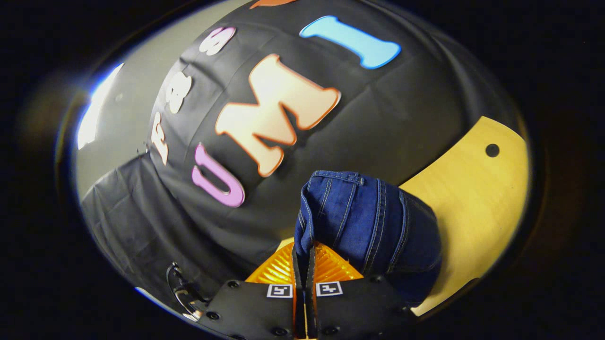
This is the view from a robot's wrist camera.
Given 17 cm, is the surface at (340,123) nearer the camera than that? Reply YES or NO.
NO
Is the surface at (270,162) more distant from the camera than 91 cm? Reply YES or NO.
NO
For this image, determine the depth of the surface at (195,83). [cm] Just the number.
40.5
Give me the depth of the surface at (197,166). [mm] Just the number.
539
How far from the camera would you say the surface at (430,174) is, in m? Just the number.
0.305
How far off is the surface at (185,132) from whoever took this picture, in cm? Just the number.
49.7
